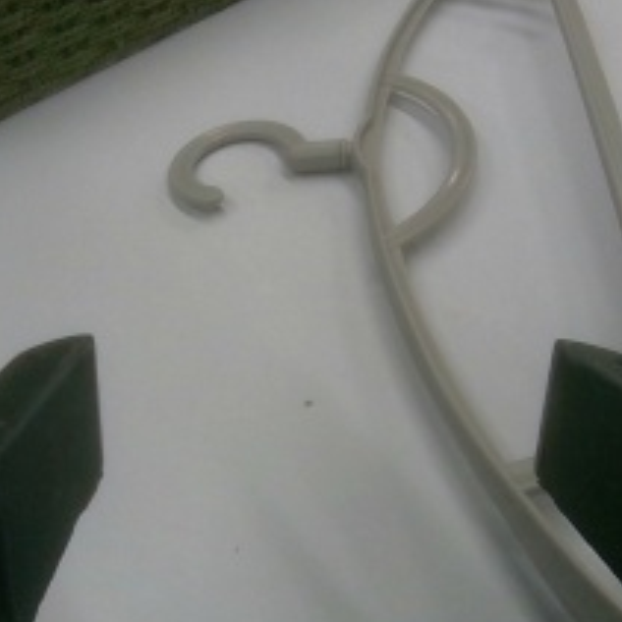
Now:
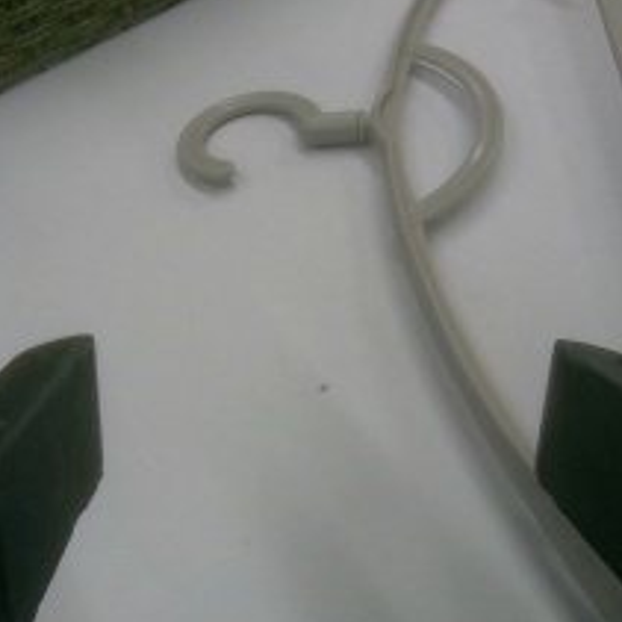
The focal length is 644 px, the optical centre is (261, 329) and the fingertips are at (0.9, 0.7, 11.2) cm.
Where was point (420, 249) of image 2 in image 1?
[399, 271]
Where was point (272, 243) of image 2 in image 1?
[259, 265]
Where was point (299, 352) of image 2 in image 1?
[285, 369]
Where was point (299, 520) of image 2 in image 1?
[287, 527]
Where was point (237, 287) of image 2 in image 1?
[225, 307]
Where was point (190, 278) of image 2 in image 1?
[180, 299]
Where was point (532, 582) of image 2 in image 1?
[506, 584]
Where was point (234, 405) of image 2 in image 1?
[224, 419]
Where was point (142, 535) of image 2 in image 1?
[135, 542]
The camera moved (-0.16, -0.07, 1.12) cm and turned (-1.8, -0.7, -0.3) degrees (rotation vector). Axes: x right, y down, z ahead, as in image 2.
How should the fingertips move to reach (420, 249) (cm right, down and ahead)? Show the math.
Same point in image 1: (399, 271)
Lens distortion: small
With the camera's turn undone = (399, 271) rotated by (1.8, 0.7, 0.3) degrees = (408, 251)
Parallax in x = 408 − 420 = -12 px
Pixels from centre = 408 − 261 = 147 px
Depth = (focal length × move right − pixels from centre × move ahead) / parallax = (644 × (-0.16) − 147 × 1.12) / (-12) = (-103.04 − 164.64) / (-12) = -267.68 / (-12) = 22.3 cm
Right of the camera = (x − centre x) × depth / focal length = (420 − 261) × 22.3 / 644 = 5.5 cm
Down from the camera = (y − centre y) × depth / focal length = (249 − 329) × 22.3 / 644 = -2.8 cm
Offset = (right, down, depth) − fingertips = (5.5, -2.8, 22.3) − (0.9, 0.7, 11.2) = (4.6, -3.5, 11.1) cm
Would the fingertips close on that exact spot? no
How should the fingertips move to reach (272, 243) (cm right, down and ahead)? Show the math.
Same point in image 1: (259, 265)
Lens distortion: small
With the camera's turn undone = (259, 265) rotated by (1.8, 0.7, 0.3) degrees = (267, 245)
Parallax in x = 267 − 272 = -5 px, too small to triangulate
Estimated depth ≈ 24.5 cm
Right of the camera = (x − centre x) × depth / focal length = (272 − 261) × 24.5 / 644 = 0.4 cm
Down from the camera = (y − centre y) × depth / focal length = (243 − 329) × 24.5 / 644 = -3.3 cm
Offset = (right, down, depth) − fingertips = (0.4, -3.3, 24.5) − (0.9, 0.7, 11.2) = (-0.5, -4.0, 13.3) cm
Would the fingertips close on that exact spot? no
